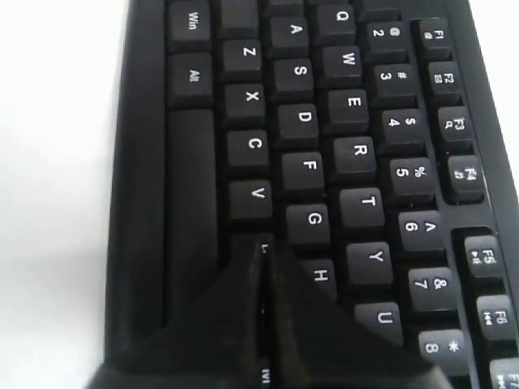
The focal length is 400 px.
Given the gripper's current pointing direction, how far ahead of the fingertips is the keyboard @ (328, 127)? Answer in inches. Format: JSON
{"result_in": 1.7}
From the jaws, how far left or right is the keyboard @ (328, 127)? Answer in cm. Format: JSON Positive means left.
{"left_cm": -2.5}
